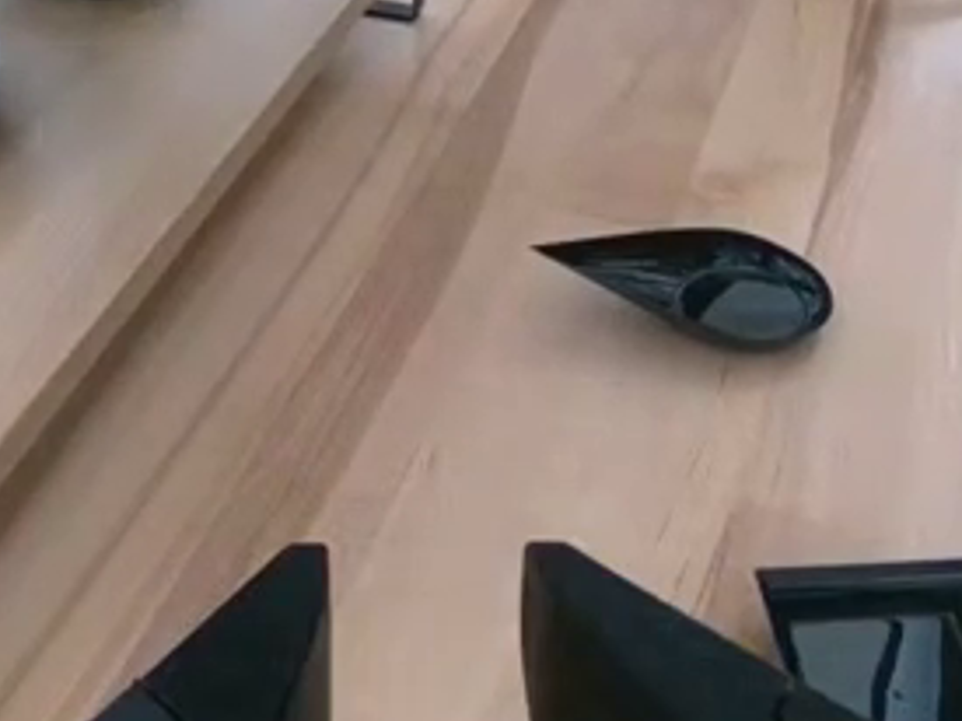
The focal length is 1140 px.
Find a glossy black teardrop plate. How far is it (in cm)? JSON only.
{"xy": [736, 292], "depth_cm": 35.8}
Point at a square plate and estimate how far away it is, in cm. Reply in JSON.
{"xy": [900, 635], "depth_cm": 29.4}
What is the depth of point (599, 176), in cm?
42.7
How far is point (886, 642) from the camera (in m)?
0.293
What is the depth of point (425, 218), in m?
0.416
